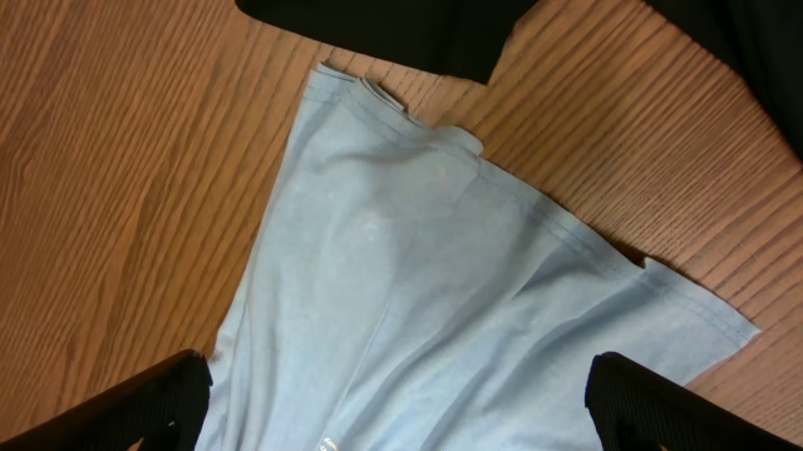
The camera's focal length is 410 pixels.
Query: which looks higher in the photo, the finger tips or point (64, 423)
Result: The finger tips
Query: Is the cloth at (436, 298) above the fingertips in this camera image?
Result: Yes
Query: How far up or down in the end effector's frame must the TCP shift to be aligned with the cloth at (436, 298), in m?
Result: 0.084 m down
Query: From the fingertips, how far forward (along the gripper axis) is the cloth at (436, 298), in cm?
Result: About 15.0 cm
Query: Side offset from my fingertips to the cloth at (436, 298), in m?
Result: 0.024 m to the right
